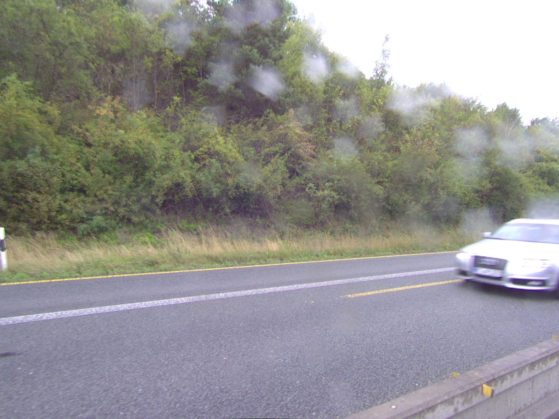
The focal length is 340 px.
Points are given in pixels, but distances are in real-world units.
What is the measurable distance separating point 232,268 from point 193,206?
17.6 feet

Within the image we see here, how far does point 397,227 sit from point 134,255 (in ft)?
45.5

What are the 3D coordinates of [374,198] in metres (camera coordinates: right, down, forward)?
(5.07, -0.55, 18.74)

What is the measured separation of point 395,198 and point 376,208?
1221 mm

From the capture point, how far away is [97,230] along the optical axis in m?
10.6

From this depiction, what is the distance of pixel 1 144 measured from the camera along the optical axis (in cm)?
970

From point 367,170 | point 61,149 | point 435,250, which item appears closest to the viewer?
point 61,149

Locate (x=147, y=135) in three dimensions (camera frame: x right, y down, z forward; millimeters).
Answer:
(-4471, -2413, 11502)

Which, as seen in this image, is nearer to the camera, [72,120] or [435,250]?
[72,120]

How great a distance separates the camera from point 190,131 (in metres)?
14.1

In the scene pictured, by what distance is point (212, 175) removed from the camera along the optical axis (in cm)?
1353

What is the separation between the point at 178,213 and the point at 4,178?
5310 mm

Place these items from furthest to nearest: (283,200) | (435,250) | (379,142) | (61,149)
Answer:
1. (379,142)
2. (283,200)
3. (435,250)
4. (61,149)

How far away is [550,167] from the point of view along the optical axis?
31787 millimetres

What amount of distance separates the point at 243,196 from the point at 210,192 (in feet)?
6.18

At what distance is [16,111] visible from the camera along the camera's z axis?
9378mm

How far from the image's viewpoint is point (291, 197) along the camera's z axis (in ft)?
55.3

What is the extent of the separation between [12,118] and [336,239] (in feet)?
36.4

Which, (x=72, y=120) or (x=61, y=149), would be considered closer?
(x=61, y=149)

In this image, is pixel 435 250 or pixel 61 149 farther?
pixel 435 250

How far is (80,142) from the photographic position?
11.7 metres

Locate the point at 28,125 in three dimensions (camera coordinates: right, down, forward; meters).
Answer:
(-7.25, -2.34, 9.62)

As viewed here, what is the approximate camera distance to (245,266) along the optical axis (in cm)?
930
